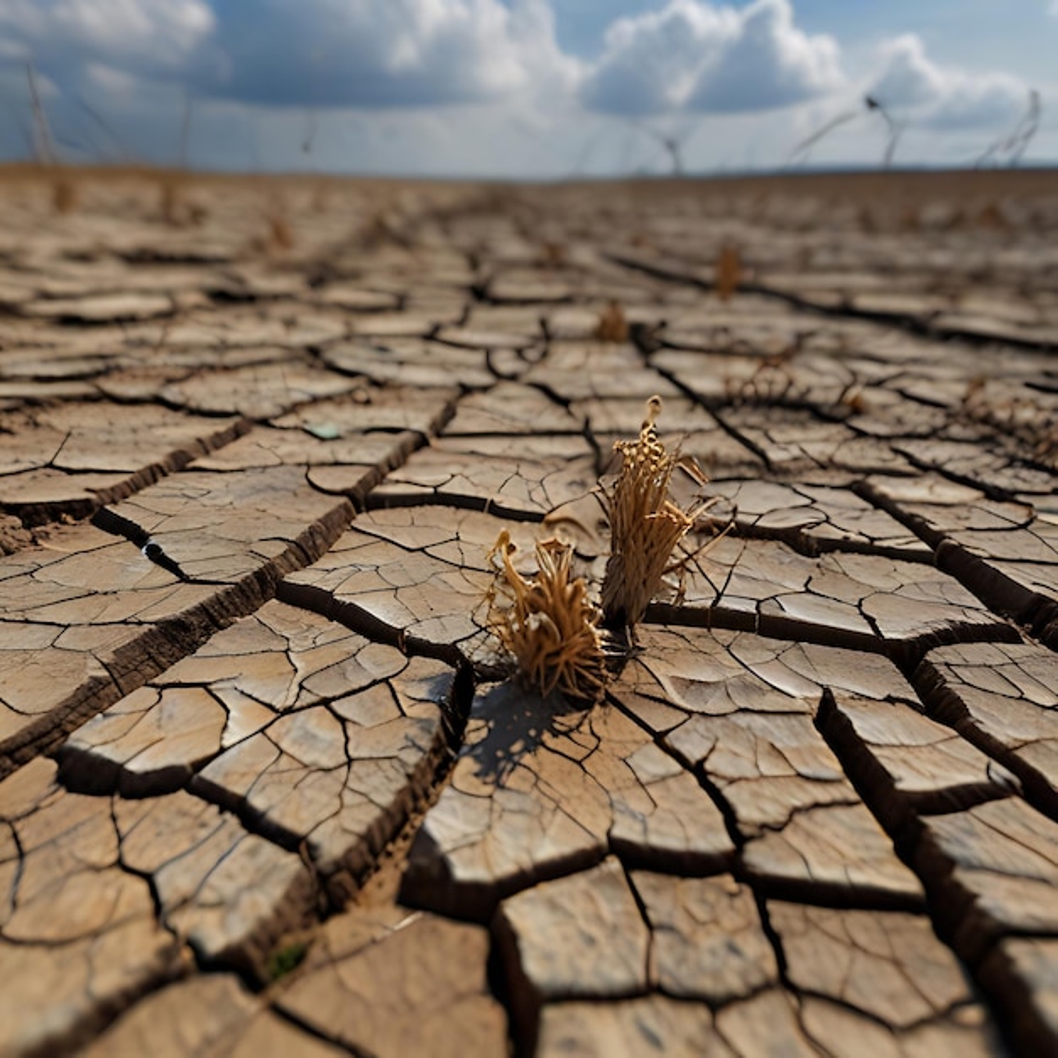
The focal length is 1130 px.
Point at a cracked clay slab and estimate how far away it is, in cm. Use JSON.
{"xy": [555, 807], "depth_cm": 42.8}
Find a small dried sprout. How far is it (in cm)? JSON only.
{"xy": [643, 524], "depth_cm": 50.4}
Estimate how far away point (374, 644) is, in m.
0.513
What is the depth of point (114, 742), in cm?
44.9
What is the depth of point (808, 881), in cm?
40.6
